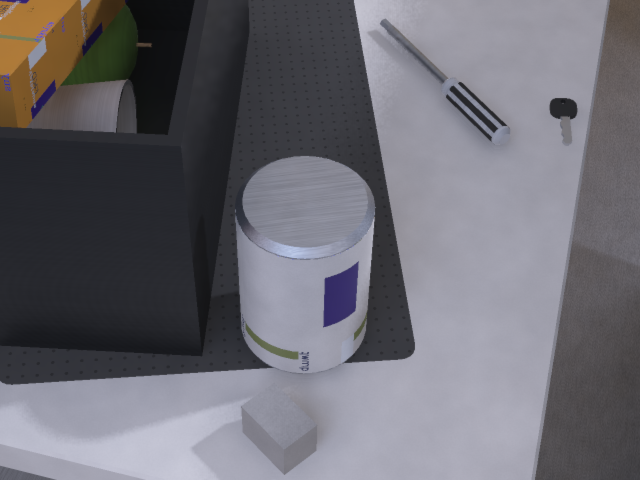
Which is at less depth: the screwdriver seen at <457, 93> or the block seen at <279, 428>? -> the block
How far from the camera would you say the key seen at <564, 113> is? -> 81.9cm
Find the depth of the can seen at <304, 262>. -> 59.3cm
Compute the depth of point <230, 86> in camera coordinates. -> 76.1cm
